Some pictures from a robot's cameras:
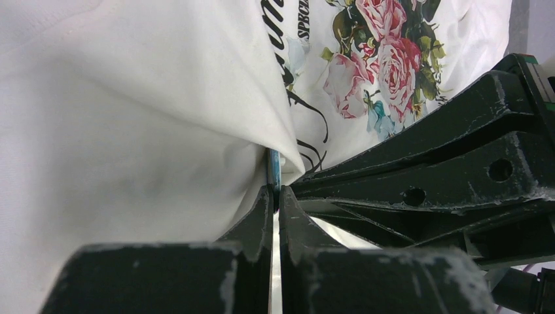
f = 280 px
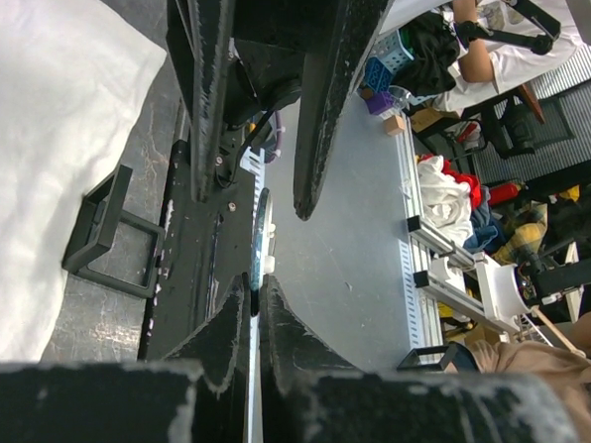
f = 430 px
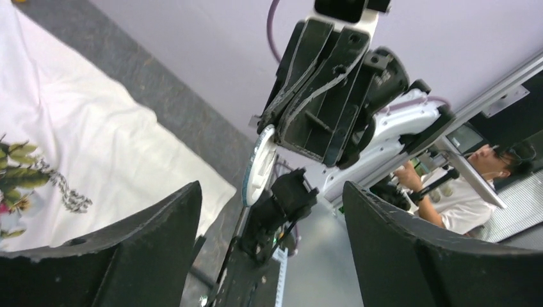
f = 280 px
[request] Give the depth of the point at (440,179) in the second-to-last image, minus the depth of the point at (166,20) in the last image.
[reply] 47.3 cm
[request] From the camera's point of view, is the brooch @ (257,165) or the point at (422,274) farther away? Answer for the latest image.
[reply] the brooch @ (257,165)
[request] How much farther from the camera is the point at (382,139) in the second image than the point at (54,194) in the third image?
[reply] 54.5 cm
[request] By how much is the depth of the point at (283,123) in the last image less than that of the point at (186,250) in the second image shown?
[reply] 28.5 cm
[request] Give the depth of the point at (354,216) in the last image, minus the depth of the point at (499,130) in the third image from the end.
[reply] 2.4 cm
